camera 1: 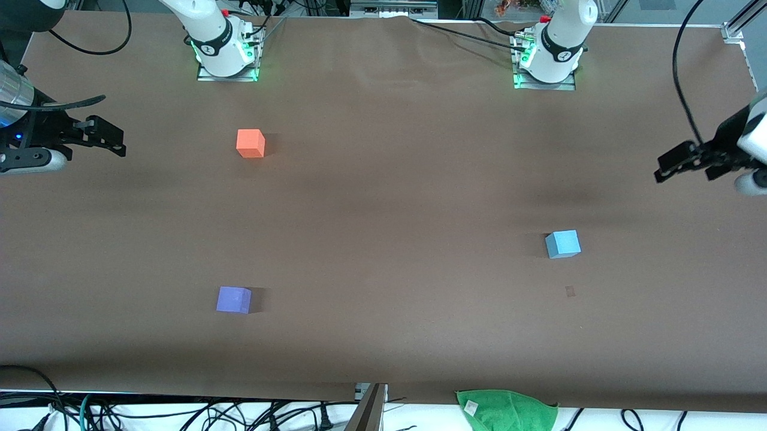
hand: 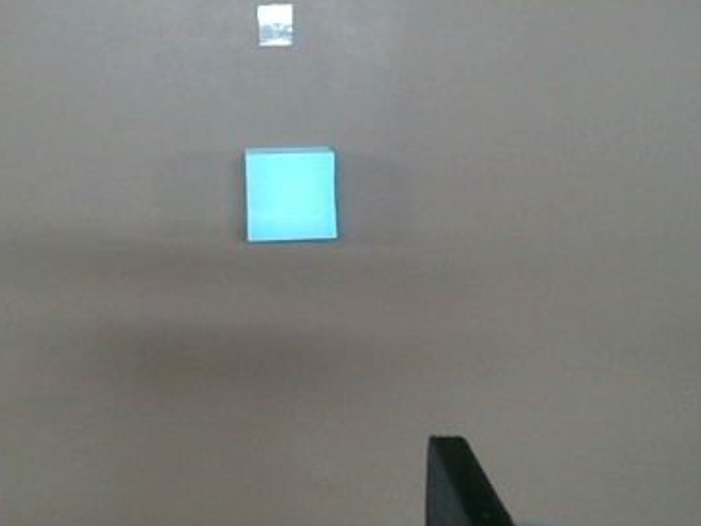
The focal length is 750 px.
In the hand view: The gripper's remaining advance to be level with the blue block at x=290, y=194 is 0.36m.
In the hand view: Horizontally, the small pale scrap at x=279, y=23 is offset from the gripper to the right.
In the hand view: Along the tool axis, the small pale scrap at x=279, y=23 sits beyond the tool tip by 0.41m.
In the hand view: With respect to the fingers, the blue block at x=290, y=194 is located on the right.
